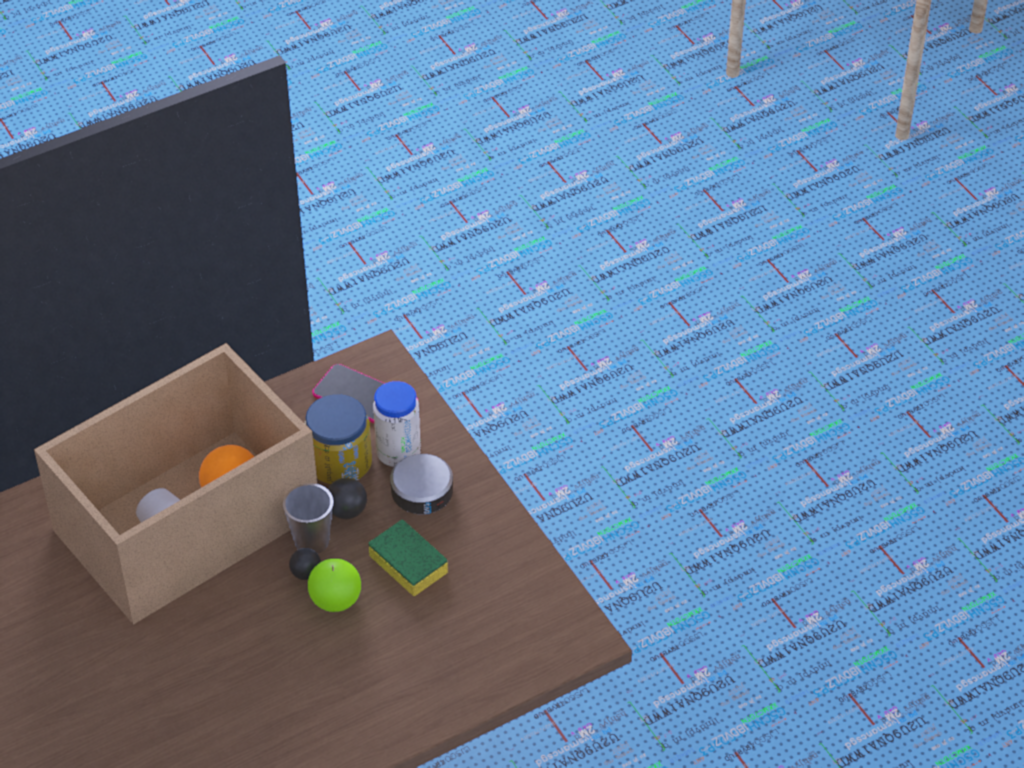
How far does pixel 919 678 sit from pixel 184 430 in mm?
1368

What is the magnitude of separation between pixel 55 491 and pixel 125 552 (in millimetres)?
163

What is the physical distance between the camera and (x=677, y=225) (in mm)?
4645

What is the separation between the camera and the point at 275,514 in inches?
125.81

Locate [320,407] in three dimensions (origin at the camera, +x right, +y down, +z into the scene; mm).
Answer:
(-260, 32, 3257)

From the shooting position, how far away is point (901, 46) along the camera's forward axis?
196.69 inches

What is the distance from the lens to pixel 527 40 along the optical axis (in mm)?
5011

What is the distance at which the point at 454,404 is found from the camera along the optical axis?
4.34 m

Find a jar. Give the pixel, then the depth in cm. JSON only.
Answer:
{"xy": [396, 422], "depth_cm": 323.7}

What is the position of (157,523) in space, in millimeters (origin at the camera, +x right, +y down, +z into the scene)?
(-450, 177, 3038)

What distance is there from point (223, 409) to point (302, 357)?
25.30 inches

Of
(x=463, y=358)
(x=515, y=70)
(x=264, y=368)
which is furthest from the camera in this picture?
(x=515, y=70)

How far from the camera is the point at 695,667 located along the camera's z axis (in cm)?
395.6

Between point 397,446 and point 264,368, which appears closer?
point 397,446

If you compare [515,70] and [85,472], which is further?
[515,70]

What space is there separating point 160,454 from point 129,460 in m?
0.05

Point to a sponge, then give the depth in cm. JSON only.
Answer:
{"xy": [408, 557], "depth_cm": 317.3}

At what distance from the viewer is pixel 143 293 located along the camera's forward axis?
3645 mm

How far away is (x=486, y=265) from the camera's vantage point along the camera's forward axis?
457.4cm
